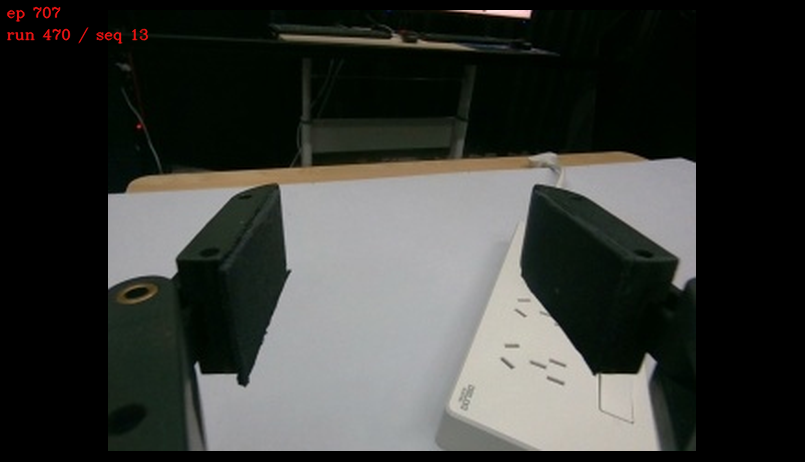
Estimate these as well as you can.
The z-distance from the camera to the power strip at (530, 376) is 0.20 metres.
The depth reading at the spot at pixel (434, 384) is 0.22 metres.
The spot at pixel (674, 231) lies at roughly 0.43 metres from the camera.
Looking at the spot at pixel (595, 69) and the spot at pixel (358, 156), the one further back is the spot at pixel (358, 156).
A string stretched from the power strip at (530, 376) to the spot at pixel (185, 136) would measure 2.03 metres.
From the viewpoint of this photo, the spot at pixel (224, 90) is 1.79 metres away.
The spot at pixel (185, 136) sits 1.83 metres from the camera.
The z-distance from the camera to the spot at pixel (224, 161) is 1.92 metres.
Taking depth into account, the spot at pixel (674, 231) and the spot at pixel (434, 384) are 0.34 metres apart.
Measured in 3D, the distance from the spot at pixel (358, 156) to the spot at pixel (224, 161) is 0.67 metres.
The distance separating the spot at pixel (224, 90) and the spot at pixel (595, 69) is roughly 1.55 metres.
